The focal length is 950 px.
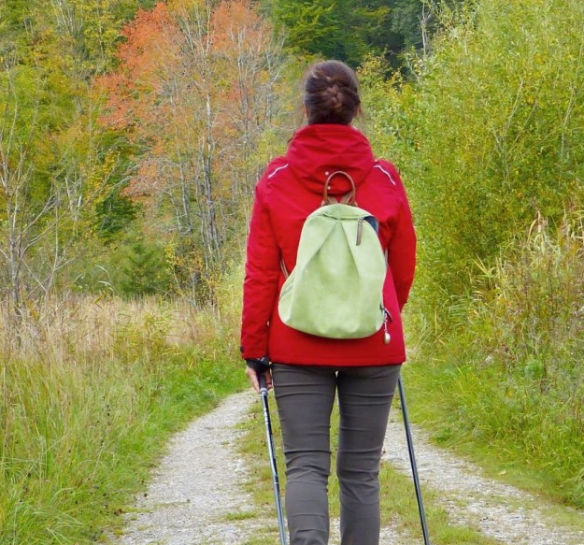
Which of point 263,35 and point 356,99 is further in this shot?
point 263,35

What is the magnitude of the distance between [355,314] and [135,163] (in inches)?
1280

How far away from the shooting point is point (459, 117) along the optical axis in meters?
12.0

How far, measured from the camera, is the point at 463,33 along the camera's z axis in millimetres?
12767

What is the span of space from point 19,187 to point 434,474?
5893mm

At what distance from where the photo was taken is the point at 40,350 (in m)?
6.85

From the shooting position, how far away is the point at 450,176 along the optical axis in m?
12.0

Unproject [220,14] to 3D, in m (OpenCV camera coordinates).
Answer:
(-2.44, -8.88, 32.83)

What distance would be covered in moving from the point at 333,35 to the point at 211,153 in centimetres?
2356

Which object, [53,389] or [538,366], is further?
[538,366]

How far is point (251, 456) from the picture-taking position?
26.9ft

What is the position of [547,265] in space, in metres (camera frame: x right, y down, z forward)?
(2.30, -0.06, 8.49)

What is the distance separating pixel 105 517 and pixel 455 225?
291 inches

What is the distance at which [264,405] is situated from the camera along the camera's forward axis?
3.83m

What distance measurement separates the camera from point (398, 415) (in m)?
10.4

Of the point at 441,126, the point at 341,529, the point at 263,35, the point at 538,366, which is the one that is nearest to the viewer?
the point at 341,529

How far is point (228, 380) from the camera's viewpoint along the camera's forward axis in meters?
14.4

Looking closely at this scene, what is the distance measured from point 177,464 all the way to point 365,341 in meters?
5.20

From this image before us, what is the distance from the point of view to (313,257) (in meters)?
3.32

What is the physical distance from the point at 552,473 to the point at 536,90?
6.12 metres

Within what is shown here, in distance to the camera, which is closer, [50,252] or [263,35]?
[50,252]

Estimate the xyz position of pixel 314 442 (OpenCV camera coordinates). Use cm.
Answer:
(8, 62, 347)

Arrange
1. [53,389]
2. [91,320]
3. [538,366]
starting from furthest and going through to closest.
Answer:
[91,320]
[538,366]
[53,389]
